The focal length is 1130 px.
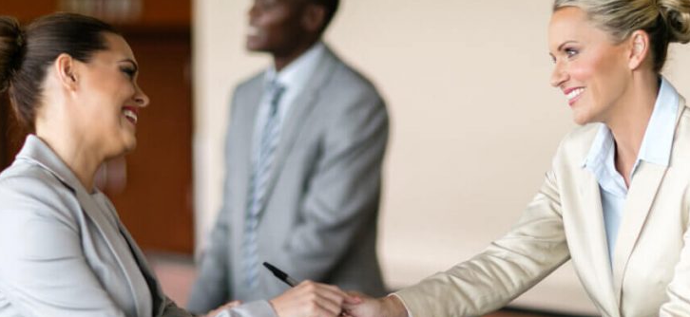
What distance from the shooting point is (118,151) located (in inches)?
85.5

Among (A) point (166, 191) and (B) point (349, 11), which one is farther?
(A) point (166, 191)

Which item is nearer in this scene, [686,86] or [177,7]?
[686,86]

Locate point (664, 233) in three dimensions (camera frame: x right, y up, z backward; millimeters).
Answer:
(597, -141, -2097)

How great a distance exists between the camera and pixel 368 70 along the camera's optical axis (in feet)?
19.9

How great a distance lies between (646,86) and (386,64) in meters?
3.83

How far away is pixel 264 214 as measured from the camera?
3.87m

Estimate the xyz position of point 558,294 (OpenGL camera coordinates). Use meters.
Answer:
(0.91, -0.58, -4.79)

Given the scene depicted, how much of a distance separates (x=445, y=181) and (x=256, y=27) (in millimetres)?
2010

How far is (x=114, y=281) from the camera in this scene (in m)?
1.99

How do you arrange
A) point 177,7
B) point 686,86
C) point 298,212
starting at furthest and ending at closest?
point 177,7 → point 686,86 → point 298,212

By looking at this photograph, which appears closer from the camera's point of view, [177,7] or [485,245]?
[485,245]

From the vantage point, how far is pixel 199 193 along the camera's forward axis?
740cm

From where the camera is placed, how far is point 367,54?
19.9ft

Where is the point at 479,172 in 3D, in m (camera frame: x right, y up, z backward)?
(0.66, -0.07, -5.51)

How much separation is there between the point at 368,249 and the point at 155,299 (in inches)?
64.7

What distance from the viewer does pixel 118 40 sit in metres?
2.20

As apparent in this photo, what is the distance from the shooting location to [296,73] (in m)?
3.95

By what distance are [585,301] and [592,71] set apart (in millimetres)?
2569

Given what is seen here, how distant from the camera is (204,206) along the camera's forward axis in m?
7.29

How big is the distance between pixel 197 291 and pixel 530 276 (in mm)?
1918

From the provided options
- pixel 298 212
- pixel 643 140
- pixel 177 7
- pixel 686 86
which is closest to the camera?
pixel 643 140

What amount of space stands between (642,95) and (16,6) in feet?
22.5
